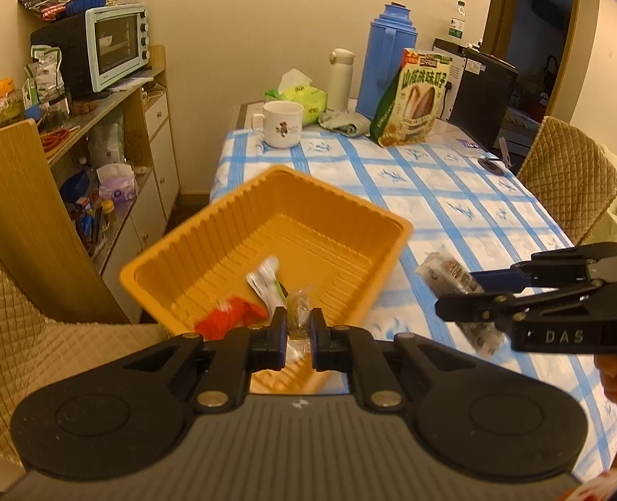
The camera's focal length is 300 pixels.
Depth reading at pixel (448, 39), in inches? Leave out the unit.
39.1
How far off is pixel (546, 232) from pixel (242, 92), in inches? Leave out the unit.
50.4
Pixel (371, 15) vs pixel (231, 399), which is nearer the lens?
pixel (231, 399)
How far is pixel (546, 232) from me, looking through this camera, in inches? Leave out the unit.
20.3
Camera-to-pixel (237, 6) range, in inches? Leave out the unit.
34.9
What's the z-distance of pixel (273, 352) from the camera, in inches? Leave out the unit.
3.6
